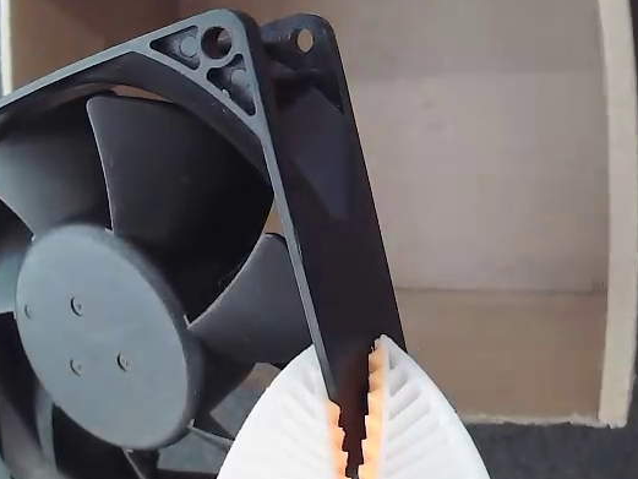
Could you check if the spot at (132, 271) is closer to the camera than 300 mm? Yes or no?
yes
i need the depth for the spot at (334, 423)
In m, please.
roughly 0.120 m
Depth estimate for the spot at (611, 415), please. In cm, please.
roughly 12.6 cm
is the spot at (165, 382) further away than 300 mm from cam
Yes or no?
no
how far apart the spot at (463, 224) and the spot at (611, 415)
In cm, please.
roughly 10.7 cm
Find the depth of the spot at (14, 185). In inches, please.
roughly 5.5 in
